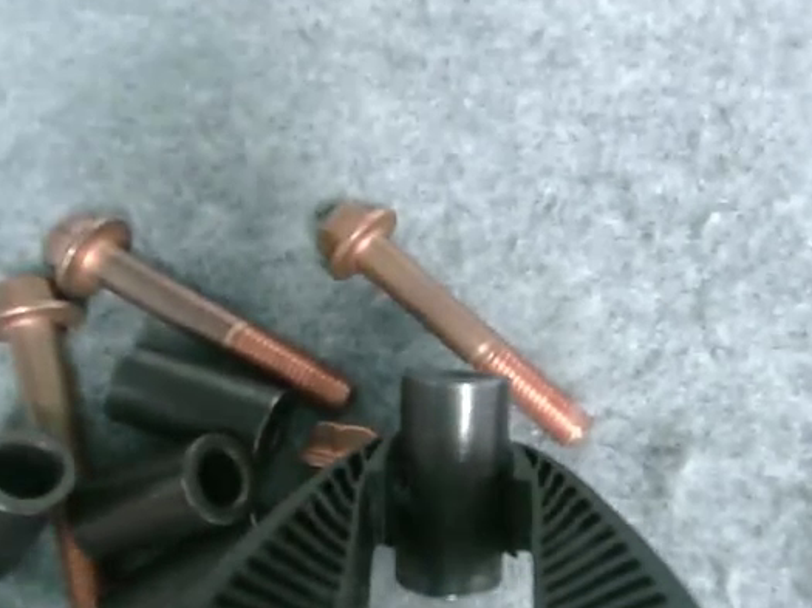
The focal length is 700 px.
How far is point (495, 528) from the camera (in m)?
0.118
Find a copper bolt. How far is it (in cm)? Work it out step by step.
Pixel: (354, 229)
Endpoints: (331, 211), (563, 443)
Size in pixels = sqrt((563 - 331)**2 + (443 - 211)**2) = 328 px
Real size ~ 7.2 cm
Distance = focal length * real size / size in pixels = 700 * 7.2 / 328 = 15.4 cm
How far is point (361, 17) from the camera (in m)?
0.183
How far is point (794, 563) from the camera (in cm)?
14.7
